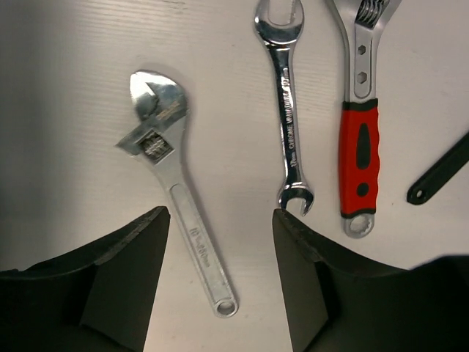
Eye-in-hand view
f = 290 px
<question>Which side of the red-handled adjustable wrench at (x=359, y=147), right or left in the image, would need padding to protect it from a sideways knock against the silver combination wrench at (x=286, y=110)?</question>
<answer>Left</answer>
<question>After a horizontal mirror of the image, is the silver combination wrench at (x=286, y=110) found to the right or left of the red-handled adjustable wrench at (x=359, y=147)?</question>
<answer>Right</answer>
